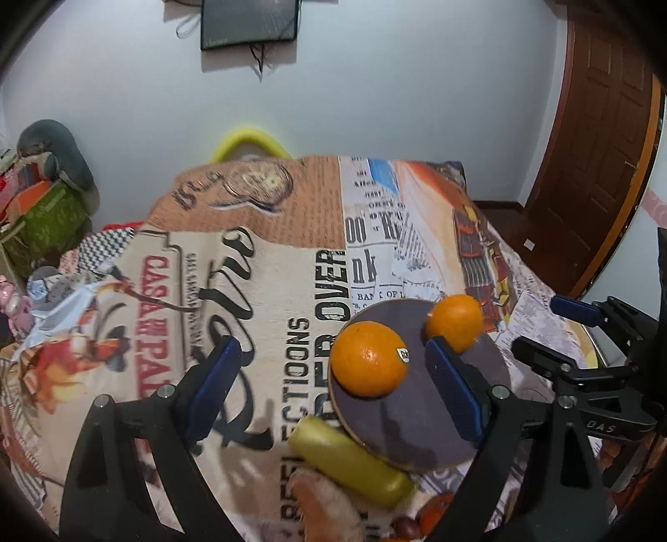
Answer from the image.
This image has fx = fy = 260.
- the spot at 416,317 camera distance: 0.278 m.
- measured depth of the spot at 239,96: 0.879 m.
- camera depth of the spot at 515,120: 1.216 m.
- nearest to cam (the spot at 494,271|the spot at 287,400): The spot at 287,400.
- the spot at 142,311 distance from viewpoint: 0.232 m.
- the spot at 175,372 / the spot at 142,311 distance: 0.086 m.
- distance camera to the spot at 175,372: 0.207 m.
